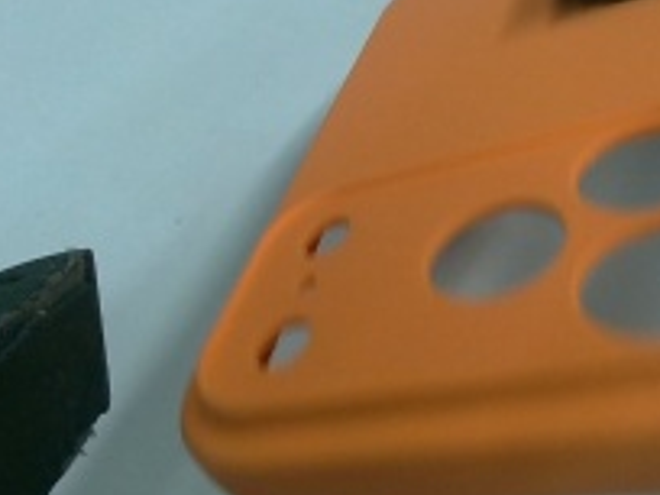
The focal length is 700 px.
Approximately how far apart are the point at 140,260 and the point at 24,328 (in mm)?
133

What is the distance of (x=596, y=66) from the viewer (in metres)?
0.12

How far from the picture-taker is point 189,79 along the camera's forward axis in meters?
0.24

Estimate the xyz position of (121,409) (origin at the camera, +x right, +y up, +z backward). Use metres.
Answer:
(-0.052, -0.041, -0.183)

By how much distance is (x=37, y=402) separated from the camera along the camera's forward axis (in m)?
0.08

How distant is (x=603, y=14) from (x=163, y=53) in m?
0.16

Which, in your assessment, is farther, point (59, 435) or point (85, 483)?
point (85, 483)

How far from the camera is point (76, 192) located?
218 millimetres

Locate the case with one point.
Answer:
(541, 279)

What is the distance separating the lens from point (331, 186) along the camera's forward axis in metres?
0.12

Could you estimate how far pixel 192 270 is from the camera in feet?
0.67

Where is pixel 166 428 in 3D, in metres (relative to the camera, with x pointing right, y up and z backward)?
(-0.040, -0.045, -0.181)

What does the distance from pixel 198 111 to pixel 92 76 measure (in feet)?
0.13

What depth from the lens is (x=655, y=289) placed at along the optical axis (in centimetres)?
19.8

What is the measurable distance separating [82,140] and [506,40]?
0.471 ft

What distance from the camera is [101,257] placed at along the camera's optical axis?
0.21 m
